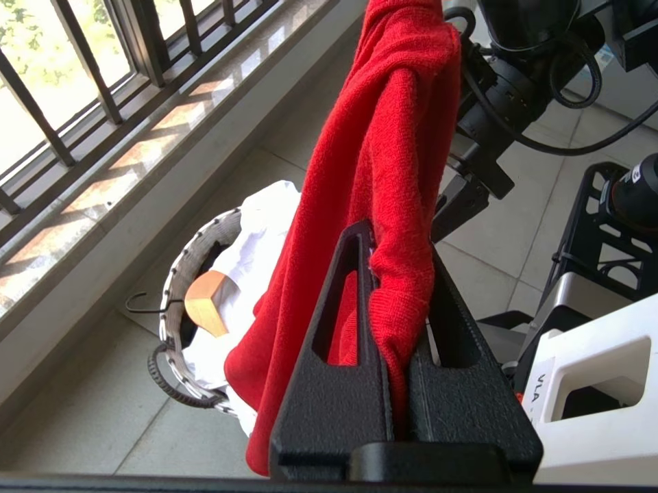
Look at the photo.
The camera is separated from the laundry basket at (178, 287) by 773 mm.
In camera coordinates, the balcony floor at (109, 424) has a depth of 956 mm.
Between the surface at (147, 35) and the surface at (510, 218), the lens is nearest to the surface at (147, 35).
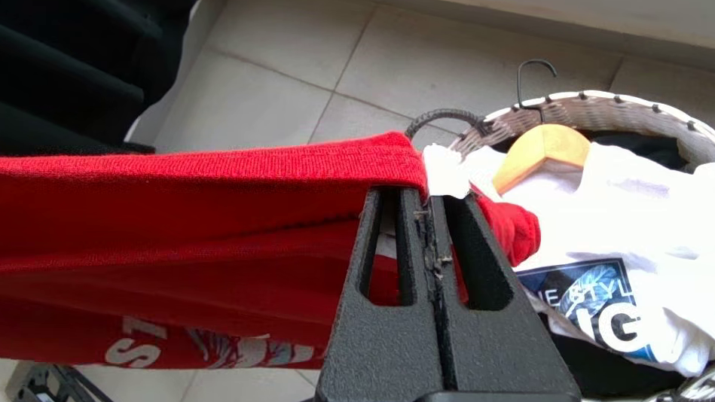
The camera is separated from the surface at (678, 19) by 696 mm.
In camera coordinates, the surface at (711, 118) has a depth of 762 mm.
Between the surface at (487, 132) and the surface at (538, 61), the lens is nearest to the surface at (487, 132).
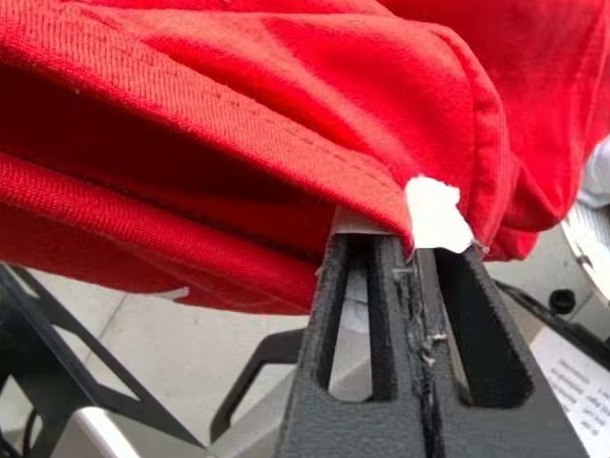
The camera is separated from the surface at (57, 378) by 431 mm.
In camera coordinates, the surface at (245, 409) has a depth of 774 mm.
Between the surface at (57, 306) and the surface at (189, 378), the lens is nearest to the surface at (57, 306).
